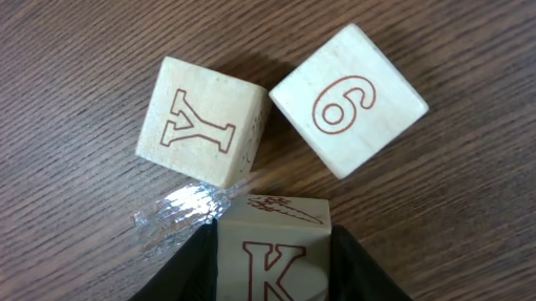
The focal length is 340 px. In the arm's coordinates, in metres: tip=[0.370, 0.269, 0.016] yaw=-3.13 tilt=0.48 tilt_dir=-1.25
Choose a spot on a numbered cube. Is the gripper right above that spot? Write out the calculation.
Numbered cube: pixel (350, 103)
Going straight down, the gripper lands at: (272, 241)
Gap right in the image ≈ 0.020 m
Gap up in the image ≈ 0.039 m
Image right, in the arm's axes = (cos(yaw), sin(yaw)) = (cos(-3.13), sin(-3.13)) = (-1.000, -0.012)
Image up, in the arm's axes = (-sin(yaw), cos(yaw)) = (0.012, -1.000)
Move = gap right × image right + gap up × image up = 0.020 × (-1.000, -0.012) + 0.039 × (0.012, -1.000) = (-0.020, -0.039) m
Target = tip + move = (0.370, 0.269) + (-0.020, -0.039) = (0.350, 0.230) m
Length of the move = √((-0.020)² + (-0.039)²) = 0.044 m
Lined up (within 0.02 m)? 0.044 ≥ 0.02, so no
